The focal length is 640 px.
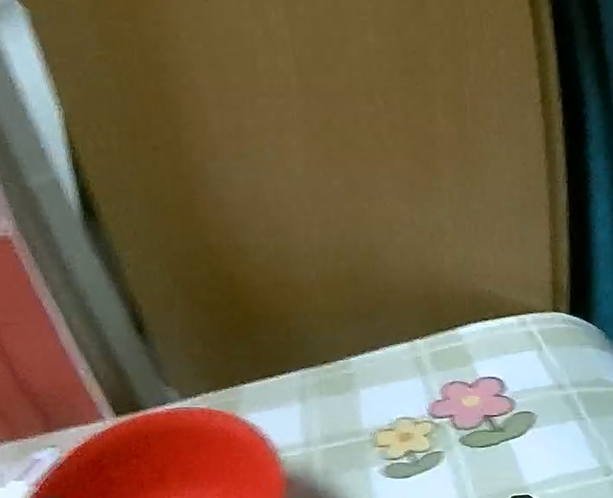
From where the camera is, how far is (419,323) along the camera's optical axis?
426 millimetres

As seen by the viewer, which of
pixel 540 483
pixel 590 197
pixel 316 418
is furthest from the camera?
pixel 590 197

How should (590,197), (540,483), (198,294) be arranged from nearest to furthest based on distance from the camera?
(540,483) < (590,197) < (198,294)

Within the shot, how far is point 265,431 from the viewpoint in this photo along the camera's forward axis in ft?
1.121

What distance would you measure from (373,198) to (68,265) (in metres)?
0.197

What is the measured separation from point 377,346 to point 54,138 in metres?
0.269

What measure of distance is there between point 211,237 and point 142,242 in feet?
0.178

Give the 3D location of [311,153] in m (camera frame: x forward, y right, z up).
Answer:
(0.385, 0.003, 0.057)

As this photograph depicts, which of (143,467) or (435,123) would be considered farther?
(435,123)

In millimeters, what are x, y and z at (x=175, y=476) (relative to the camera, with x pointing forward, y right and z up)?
(284, -61, -105)

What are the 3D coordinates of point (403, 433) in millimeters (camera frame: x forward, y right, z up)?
(314, 49, -92)

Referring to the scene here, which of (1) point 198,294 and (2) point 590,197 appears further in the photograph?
(1) point 198,294

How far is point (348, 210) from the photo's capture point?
0.399m

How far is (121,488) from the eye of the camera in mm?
280

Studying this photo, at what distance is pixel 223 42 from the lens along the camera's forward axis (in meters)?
0.361

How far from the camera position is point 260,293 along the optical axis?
1.422 feet

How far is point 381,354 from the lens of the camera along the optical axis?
38.2 cm

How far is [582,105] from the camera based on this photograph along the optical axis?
0.354 m

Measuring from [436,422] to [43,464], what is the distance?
23.6 centimetres

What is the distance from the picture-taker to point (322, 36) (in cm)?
35.2

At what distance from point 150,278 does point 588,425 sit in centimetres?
30.6

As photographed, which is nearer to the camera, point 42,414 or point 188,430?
point 188,430
